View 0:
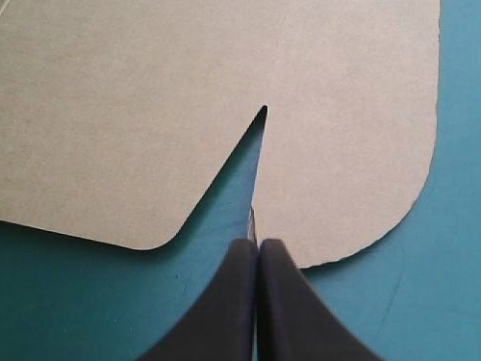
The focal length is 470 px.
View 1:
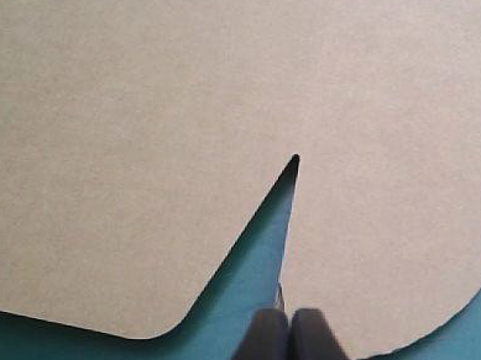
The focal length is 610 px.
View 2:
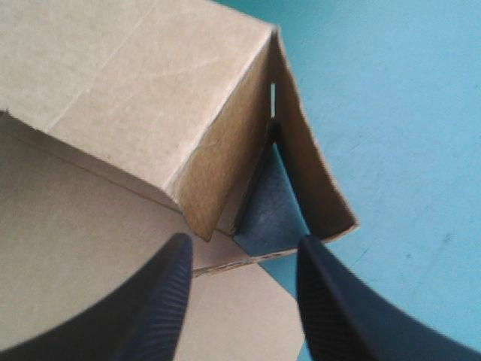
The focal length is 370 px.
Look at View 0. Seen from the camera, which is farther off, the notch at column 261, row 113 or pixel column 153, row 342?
notch at column 261, row 113
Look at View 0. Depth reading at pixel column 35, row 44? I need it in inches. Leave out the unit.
11.9
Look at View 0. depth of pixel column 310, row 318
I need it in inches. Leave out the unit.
3.3
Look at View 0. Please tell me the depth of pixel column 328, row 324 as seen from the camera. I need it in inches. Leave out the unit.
3.2
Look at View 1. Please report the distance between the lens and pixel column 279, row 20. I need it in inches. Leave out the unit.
13.1
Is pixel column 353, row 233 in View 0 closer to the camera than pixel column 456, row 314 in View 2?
Yes.
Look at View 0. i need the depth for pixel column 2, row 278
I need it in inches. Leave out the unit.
9.7
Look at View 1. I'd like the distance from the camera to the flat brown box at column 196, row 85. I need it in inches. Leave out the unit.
12.2
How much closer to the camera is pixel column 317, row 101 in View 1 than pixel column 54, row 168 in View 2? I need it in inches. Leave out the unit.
2.7
